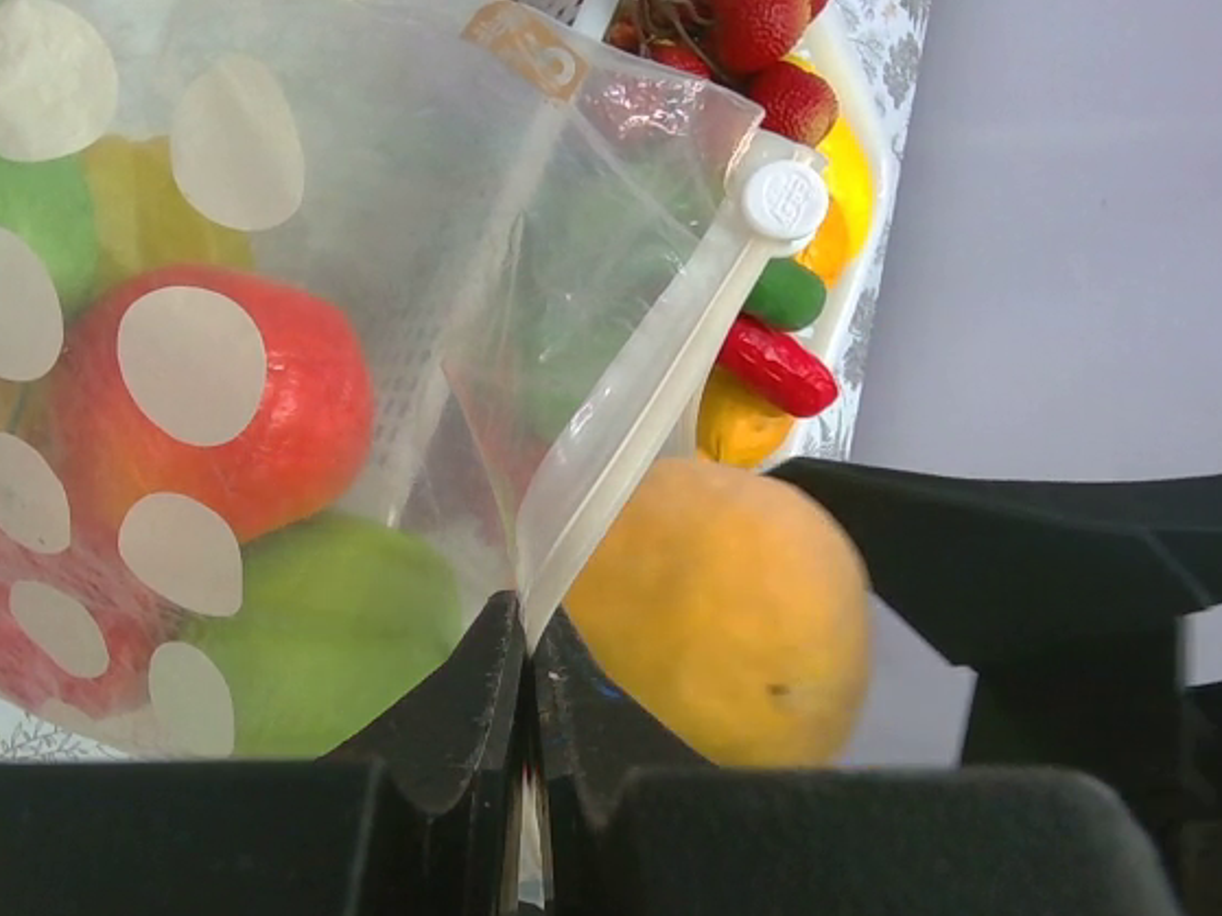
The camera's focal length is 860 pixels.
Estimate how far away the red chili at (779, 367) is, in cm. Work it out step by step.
Actual size ≈ 3.0 cm
Edge pixels: (760, 395), (798, 341)
Size in pixels = √((798 - 760)² + (395 - 341)²) = 66 px
Depth = focal length × actual size / size in pixels = 860 × 3.0 / 66 = 39.1 cm
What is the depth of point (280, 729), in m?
0.165
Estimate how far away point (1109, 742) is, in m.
0.172
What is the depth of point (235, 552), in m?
0.161
